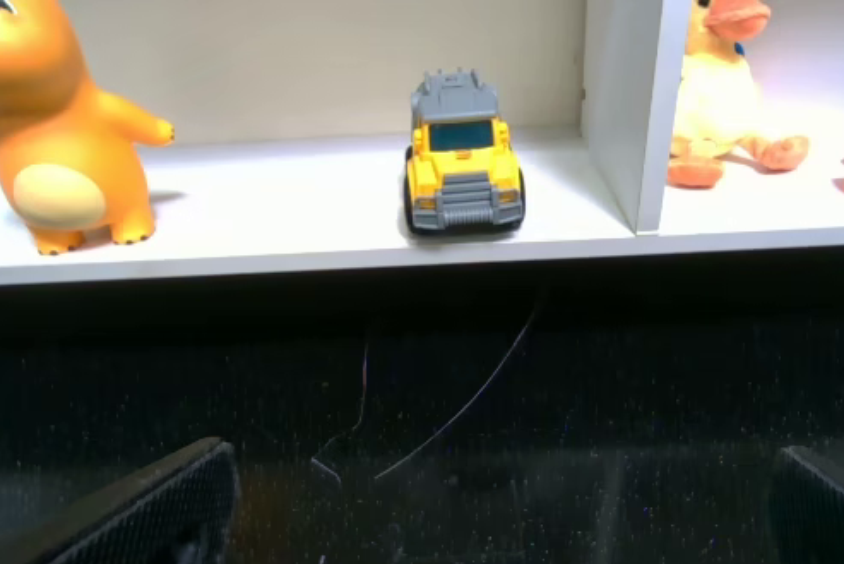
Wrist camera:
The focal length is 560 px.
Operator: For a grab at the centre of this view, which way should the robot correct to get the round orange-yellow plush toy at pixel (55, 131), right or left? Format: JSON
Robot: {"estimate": "left"}
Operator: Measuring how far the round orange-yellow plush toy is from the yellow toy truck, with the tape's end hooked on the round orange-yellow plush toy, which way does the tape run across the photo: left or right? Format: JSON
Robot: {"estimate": "right"}
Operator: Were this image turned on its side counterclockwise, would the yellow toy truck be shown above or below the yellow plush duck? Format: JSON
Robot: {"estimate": "below"}
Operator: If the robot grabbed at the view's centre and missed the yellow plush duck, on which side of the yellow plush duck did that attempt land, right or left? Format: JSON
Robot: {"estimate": "left"}
